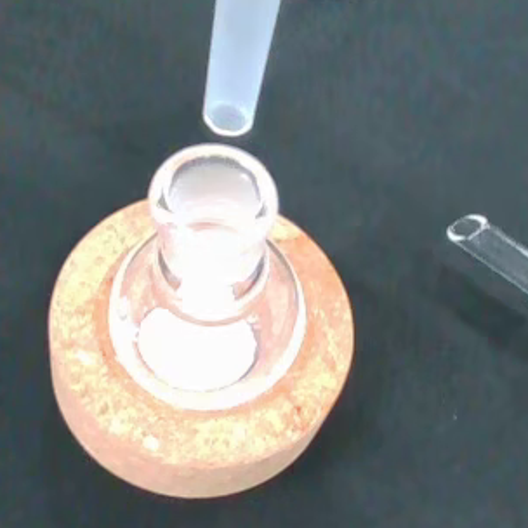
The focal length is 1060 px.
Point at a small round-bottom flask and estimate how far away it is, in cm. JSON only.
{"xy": [200, 318], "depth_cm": 25.8}
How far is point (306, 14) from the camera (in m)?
0.364
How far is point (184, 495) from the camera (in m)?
0.281
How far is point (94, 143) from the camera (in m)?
0.322
